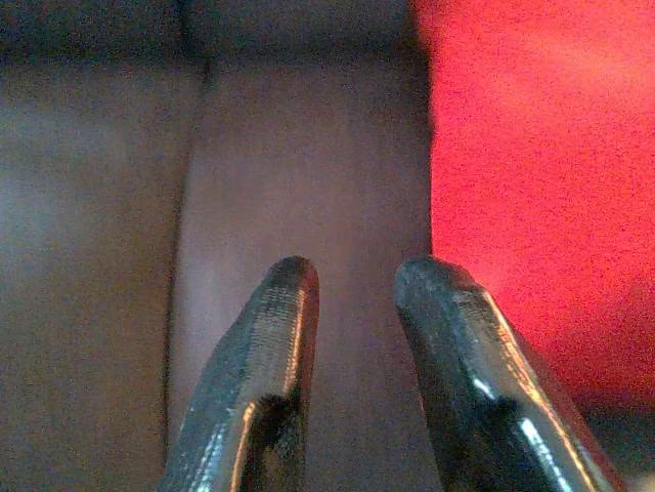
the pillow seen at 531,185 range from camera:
0.245 meters
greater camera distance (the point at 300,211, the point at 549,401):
the point at 300,211
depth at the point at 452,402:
0.065 meters
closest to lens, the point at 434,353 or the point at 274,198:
the point at 434,353
